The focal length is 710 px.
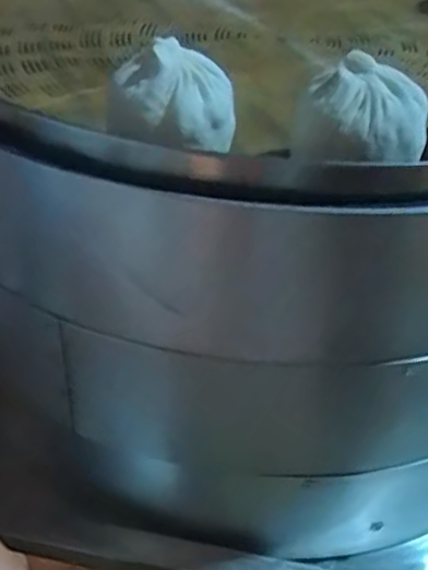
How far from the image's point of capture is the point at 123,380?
1.261ft

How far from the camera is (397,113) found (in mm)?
319

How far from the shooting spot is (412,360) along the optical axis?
0.358 metres

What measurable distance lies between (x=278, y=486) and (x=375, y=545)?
0.101 meters

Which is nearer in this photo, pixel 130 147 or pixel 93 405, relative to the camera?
pixel 130 147

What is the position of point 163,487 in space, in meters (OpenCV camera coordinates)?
(-0.031, 0.124, 0.433)

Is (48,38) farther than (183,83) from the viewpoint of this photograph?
Yes

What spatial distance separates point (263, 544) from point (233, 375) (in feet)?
0.469

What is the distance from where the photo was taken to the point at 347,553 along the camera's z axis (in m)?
0.462

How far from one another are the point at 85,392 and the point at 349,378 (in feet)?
0.482

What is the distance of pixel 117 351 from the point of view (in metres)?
0.373

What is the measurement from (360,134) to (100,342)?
167 mm

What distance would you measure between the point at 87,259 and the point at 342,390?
14.6cm

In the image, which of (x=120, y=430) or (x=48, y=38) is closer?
(x=120, y=430)

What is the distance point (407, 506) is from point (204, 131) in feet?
0.906

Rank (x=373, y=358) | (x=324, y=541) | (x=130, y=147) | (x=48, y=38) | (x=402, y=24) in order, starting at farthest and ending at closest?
(x=402, y=24)
(x=48, y=38)
(x=324, y=541)
(x=373, y=358)
(x=130, y=147)

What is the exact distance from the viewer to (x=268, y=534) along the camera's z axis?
0.436 m

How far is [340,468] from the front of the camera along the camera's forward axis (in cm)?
40.8

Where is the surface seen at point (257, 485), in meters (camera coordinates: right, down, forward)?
(0.025, 0.118, 0.414)

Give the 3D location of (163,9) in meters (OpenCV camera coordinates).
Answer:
(-0.038, -0.206, 0.541)

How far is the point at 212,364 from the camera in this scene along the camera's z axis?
36.1cm

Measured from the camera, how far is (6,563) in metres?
0.323

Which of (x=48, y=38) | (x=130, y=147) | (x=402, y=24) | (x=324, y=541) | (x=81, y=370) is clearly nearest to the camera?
(x=130, y=147)
